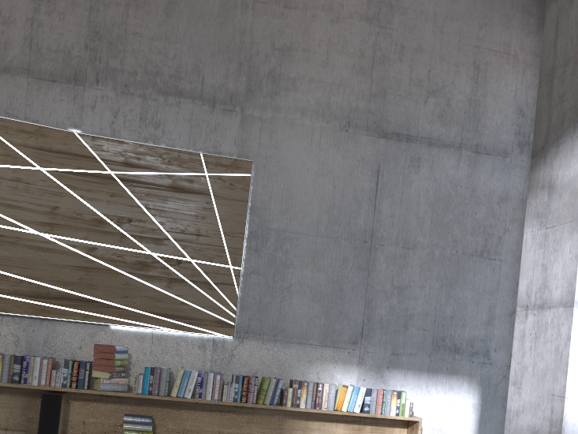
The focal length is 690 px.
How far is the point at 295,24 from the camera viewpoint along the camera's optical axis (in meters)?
6.34

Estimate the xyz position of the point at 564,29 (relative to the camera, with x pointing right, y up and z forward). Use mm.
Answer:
(1238, 829, 3219)

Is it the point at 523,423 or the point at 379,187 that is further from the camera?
the point at 379,187

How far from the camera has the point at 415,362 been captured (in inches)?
238

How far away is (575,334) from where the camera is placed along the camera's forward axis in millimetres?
2694

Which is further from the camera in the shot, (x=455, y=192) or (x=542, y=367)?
(x=455, y=192)

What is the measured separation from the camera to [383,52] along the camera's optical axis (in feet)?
21.1

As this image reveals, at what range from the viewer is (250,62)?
20.4ft

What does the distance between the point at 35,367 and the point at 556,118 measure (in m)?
4.11

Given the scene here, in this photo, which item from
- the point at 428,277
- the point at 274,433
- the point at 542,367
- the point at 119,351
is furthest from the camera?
the point at 428,277

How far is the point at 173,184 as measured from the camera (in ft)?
19.5

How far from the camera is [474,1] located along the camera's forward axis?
6.66m

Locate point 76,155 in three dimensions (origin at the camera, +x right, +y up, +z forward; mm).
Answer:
(-1712, 476, 5800)

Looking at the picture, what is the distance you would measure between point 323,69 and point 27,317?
3.26m

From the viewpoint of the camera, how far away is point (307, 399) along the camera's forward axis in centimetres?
558

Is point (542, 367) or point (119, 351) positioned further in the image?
point (119, 351)

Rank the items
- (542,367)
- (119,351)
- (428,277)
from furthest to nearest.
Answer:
1. (428,277)
2. (119,351)
3. (542,367)

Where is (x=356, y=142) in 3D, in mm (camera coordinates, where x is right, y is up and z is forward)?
(603, 647, 6274)

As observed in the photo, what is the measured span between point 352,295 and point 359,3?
102 inches

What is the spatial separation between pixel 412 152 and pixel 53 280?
10.7 ft

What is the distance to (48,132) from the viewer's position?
576cm

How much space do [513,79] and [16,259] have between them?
4641 millimetres

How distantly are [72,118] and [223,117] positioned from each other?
123 centimetres
